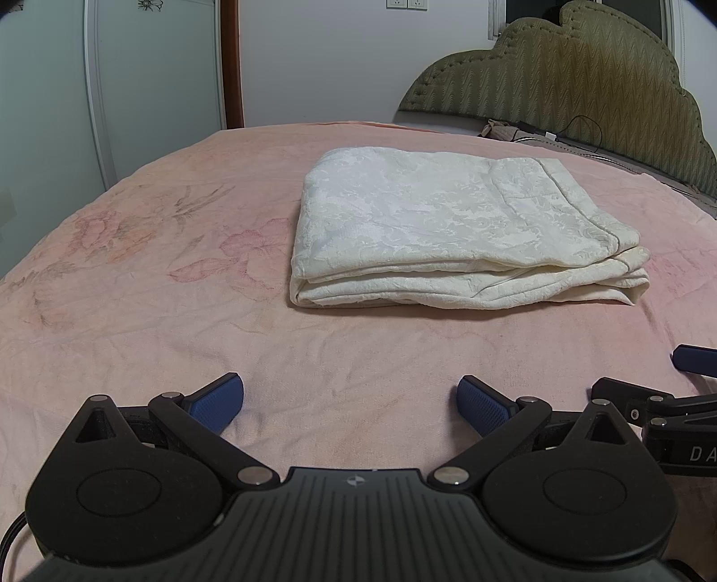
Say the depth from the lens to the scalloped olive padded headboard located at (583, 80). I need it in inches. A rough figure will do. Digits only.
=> 38
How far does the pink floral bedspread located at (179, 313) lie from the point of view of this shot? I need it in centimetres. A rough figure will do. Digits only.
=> 18
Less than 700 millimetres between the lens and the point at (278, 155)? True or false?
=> true
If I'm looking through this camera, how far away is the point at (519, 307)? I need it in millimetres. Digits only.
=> 195
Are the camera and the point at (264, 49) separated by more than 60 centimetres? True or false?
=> true
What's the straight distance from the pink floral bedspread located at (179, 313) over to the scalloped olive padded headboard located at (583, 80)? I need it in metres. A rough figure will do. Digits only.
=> 1.64
